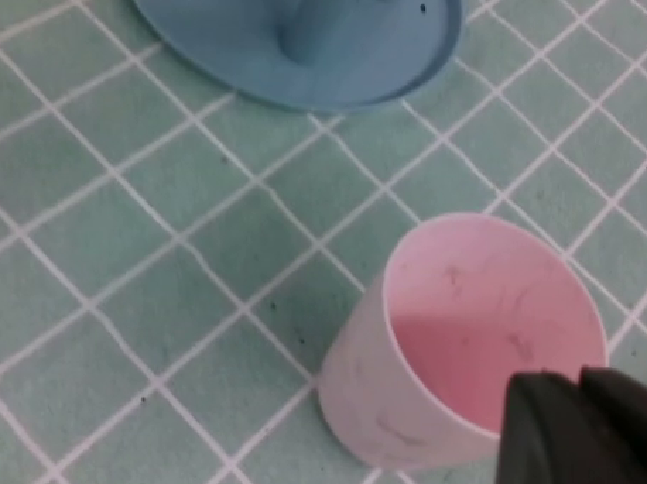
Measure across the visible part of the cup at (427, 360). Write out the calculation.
Actual size ≈ 10.1 cm
Edges: (335, 433), (559, 258)
Size in pixels = √((559 − 335)² + (433 − 258)²) = 284 px
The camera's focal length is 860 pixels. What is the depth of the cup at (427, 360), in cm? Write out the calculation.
Distance = focal length × actual size / size in pixels = 860 × 10.1 / 284 = 30.6 cm
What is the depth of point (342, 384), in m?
0.30
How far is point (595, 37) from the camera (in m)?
0.52
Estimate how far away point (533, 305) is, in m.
0.30
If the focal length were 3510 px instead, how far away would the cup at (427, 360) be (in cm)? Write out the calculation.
Distance = focal length × actual size / size in pixels = 3510 × 10.1 / 284 = 124.8 cm
